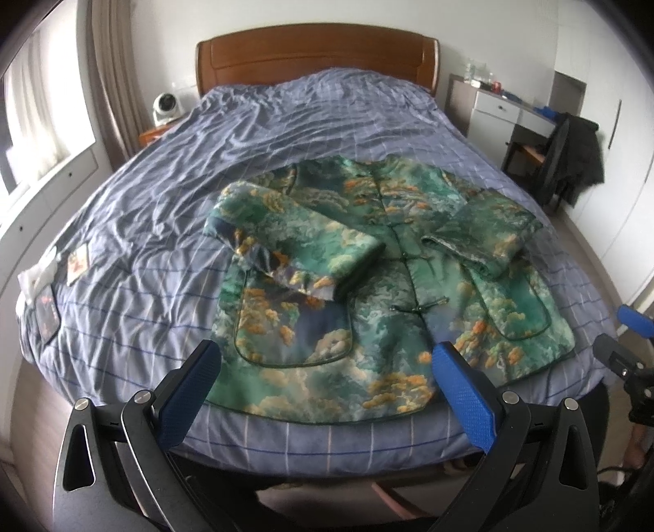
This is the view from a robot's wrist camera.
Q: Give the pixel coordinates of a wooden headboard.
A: (315, 61)
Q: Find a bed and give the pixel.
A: (286, 442)
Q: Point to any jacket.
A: (368, 295)
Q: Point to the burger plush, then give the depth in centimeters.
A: Not found
